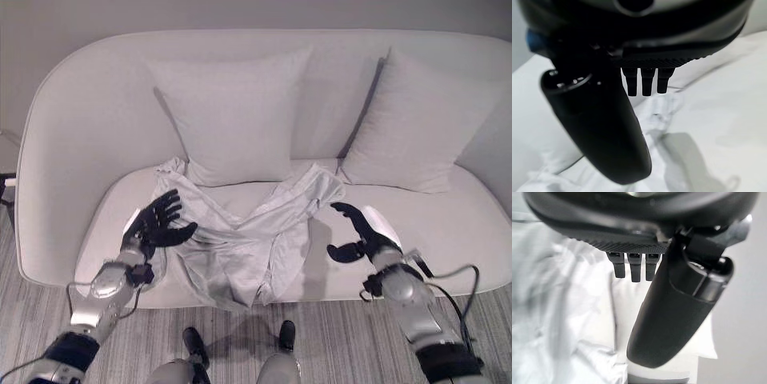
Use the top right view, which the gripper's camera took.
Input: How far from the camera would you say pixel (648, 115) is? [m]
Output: Roughly 0.47 meters.
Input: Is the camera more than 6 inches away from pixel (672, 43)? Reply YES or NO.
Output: NO
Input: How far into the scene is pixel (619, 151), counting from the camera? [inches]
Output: Approximately 3 inches.
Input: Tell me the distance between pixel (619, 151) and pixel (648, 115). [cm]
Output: 40 centimeters or so.
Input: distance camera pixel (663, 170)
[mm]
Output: The depth is 293 millimeters.
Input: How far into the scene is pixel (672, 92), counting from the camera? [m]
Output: I'd estimate 0.51 meters.
